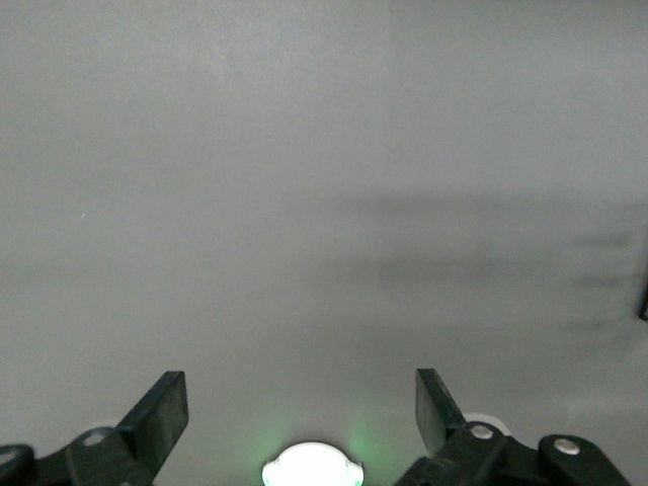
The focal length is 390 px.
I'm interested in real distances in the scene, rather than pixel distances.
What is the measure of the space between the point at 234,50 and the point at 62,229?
1.182ft

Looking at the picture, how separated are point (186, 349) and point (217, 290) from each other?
12.5 centimetres

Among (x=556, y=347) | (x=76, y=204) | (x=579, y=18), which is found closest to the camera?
(x=579, y=18)

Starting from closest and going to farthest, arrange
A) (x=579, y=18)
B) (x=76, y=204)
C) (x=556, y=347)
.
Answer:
1. (x=579, y=18)
2. (x=76, y=204)
3. (x=556, y=347)

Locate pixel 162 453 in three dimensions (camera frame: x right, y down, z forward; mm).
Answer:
(-54, 67, 127)

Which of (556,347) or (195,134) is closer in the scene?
(195,134)

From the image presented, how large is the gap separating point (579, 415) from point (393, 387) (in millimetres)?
335

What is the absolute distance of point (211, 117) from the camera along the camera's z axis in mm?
515

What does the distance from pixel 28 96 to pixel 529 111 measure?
2.143 ft

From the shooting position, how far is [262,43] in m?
0.484

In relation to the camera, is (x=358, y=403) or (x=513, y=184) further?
(x=358, y=403)

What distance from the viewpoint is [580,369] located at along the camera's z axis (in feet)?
2.123

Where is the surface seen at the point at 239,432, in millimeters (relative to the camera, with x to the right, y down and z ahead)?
(-158, 333, 702)

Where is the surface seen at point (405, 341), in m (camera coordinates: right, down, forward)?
(0.126, 0.152, 0.632)

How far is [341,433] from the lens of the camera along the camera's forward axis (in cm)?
70.0

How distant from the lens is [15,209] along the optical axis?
0.561 meters

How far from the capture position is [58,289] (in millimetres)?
605

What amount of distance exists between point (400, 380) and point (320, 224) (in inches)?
11.95

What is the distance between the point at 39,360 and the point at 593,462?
793 millimetres

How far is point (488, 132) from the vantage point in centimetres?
51.9

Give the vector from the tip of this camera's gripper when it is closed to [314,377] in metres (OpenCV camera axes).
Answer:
(-0.011, 0.156, 0.494)

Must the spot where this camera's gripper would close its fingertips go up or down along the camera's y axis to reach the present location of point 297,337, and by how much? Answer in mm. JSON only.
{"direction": "down", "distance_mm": 83}

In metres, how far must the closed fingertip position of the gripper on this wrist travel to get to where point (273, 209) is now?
0.416

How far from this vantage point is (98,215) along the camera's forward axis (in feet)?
1.847

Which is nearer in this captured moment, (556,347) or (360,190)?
(360,190)

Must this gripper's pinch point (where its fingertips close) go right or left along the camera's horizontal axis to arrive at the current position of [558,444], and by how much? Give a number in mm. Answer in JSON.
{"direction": "right", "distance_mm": 68}

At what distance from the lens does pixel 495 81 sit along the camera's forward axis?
497 millimetres
